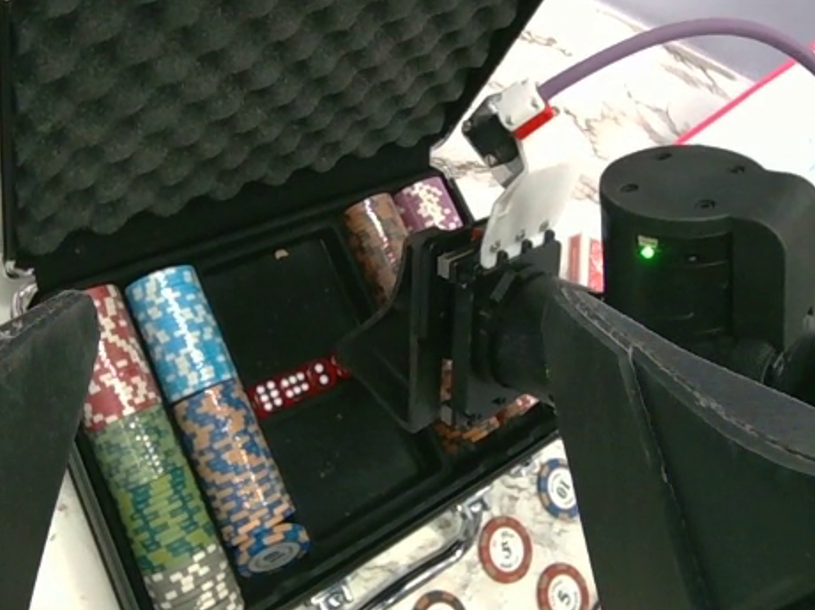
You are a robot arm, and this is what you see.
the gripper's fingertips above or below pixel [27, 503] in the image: above
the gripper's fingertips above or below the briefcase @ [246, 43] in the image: below
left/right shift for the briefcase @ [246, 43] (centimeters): left by 4
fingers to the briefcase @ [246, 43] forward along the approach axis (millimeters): 200
